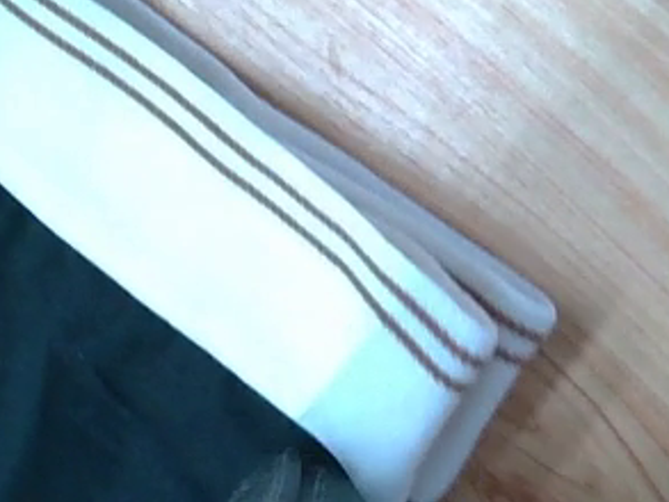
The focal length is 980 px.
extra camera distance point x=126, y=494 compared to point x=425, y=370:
3.9 cm
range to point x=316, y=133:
14.4 cm
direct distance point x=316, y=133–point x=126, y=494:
7.0 cm
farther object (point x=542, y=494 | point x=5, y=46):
point x=5, y=46
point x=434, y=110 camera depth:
13.5 cm
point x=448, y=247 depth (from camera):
13.2 cm
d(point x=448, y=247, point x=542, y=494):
3.7 cm
